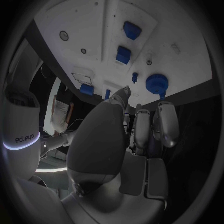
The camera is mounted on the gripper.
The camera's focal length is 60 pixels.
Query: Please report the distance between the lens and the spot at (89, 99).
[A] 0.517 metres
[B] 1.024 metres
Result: A
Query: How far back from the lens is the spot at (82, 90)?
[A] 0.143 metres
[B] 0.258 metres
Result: B
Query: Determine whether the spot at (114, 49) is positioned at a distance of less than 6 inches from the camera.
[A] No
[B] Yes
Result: B
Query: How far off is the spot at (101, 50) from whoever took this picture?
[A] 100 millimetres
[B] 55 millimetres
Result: A
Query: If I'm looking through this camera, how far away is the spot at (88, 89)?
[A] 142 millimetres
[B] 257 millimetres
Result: B
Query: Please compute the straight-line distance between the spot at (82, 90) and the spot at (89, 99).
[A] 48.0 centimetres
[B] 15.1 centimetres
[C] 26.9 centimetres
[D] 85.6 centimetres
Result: C
